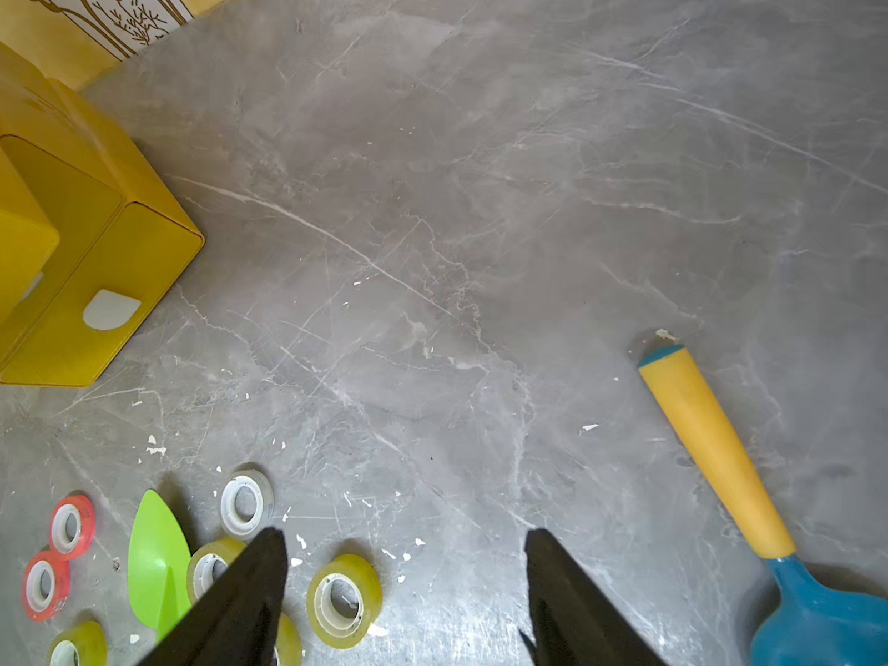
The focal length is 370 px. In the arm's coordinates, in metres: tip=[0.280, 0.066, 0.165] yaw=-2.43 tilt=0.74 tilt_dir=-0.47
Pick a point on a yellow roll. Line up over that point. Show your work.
Yellow roll: pixel (339, 630)
Going straight down, the gripper lands at: (481, 471)
Error right in the image ≈ -0.093 m
Error up in the image ≈ -0.094 m
Image right, in the arm's axes = (cos(yaw), sin(yaw)) = (cos(-2.43), sin(-2.43)) = (-0.757, -0.653)
Image up, in the arm's axes = (-sin(yaw), cos(yaw)) = (0.653, -0.757)
Move = error right · image right + error up · image up = -0.093 · (-0.757, -0.653) + (-0.094) · (0.653, -0.757) = (0.009, 0.132) m
Goal = tip + move = (0.280, 0.066) + (0.009, 0.132) = (0.289, 0.198) m
Length of the move = √(0.009² + 0.132²) = 0.132 m
Lined up to begin with (within 0.02 m)? 0.132 ≥ 0.02, so no
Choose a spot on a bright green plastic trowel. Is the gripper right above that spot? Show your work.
Bright green plastic trowel: pixel (159, 551)
Going straight down, the gripper lands at: (481, 471)
Error right in the image ≈ -0.266 m
Error up in the image ≈ -0.069 m
Image right, in the arm's axes = (cos(yaw), sin(yaw)) = (cos(-2.43), sin(-2.43)) = (-0.757, -0.653)
Image up, in the arm's axes = (-sin(yaw), cos(yaw)) = (0.653, -0.757)
Move = error right · image right + error up · image up = -0.266 · (-0.757, -0.653) + (-0.069) · (0.653, -0.757) = (0.156, 0.226) m
Goal = tip + move = (0.280, 0.066) + (0.156, 0.226) = (0.436, 0.292) m
Length of the move = √(0.156² + 0.226²) = 0.275 m
Lined up (within 0.02 m)? 0.275 ≥ 0.02, so no
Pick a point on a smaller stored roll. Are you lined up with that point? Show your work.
Smaller stored roll: pixel (214, 556)
Going straight down, the gripper lands at: (481, 471)
Error right in the image ≈ -0.202 m
Error up in the image ≈ -0.065 m
Image right, in the arm's axes = (cos(yaw), sin(yaw)) = (cos(-2.43), sin(-2.43)) = (-0.757, -0.653)
Image up, in the arm's axes = (-sin(yaw), cos(yaw)) = (0.653, -0.757)
Move = error right · image right + error up · image up = -0.202 · (-0.757, -0.653) + (-0.065) · (0.653, -0.757) = (0.110, 0.181) m
Goal = tip + move = (0.280, 0.066) + (0.110, 0.181) = (0.390, 0.247) m
Length of the move = √(0.110² + 0.181²) = 0.212 m
Lined up (within 0.02 m)? 0.212 ≥ 0.02, so no
